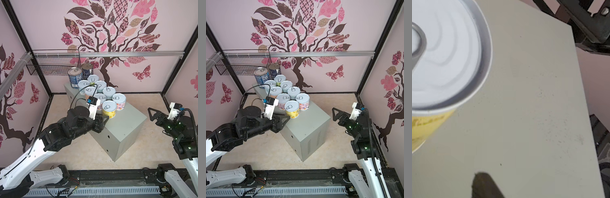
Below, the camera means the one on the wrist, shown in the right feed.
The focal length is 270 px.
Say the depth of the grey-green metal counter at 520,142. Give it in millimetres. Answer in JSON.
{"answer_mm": 189}
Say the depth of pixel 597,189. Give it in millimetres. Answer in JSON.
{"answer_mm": 210}
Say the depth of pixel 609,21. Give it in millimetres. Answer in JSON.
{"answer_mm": 288}
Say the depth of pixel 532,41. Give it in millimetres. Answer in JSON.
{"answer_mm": 242}
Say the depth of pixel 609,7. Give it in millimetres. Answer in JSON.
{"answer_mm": 291}
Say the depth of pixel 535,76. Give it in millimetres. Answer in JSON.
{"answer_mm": 225}
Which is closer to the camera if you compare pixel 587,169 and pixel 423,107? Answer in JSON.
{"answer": "pixel 423,107"}
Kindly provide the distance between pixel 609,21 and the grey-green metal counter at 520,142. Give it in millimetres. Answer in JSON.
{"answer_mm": 159}
